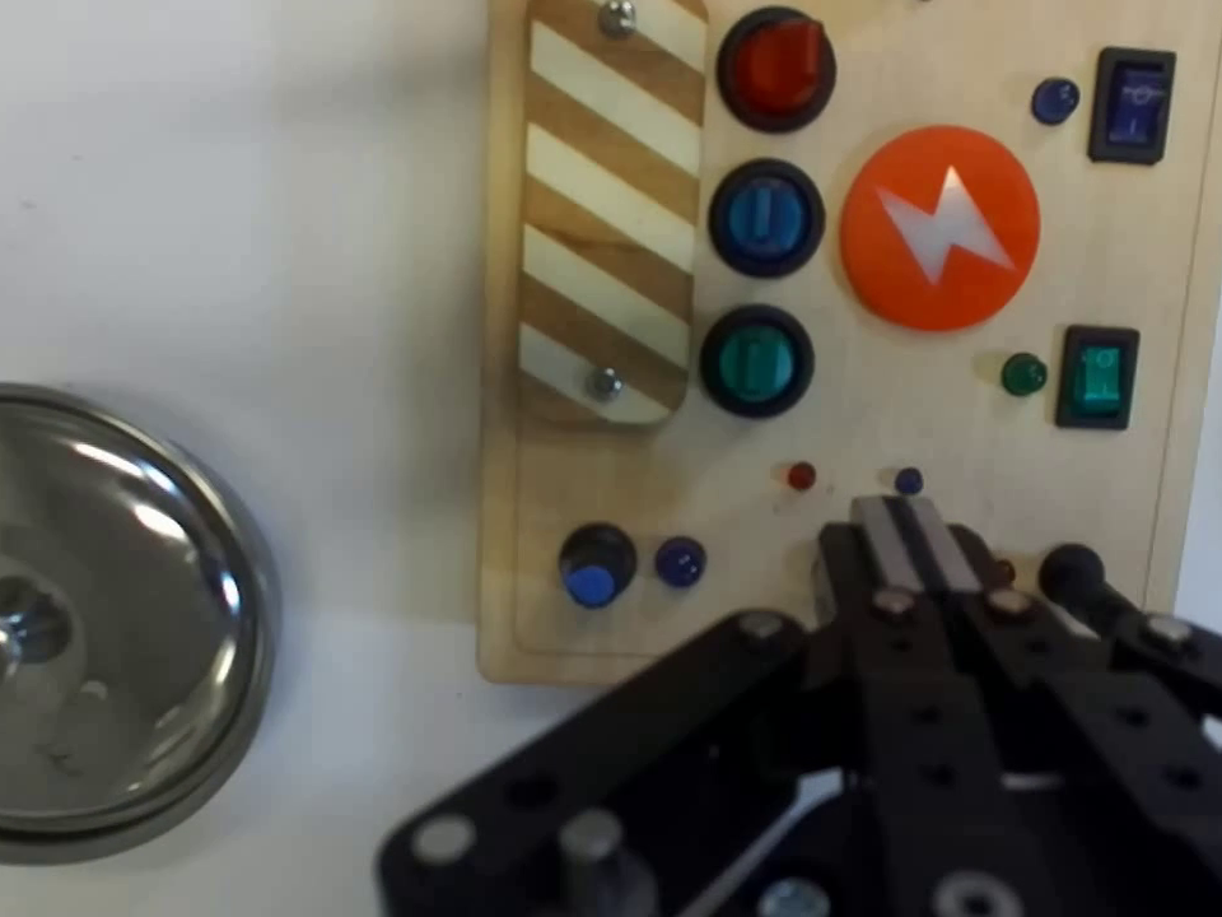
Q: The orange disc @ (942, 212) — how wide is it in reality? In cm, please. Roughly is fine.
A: Looks like 4 cm.
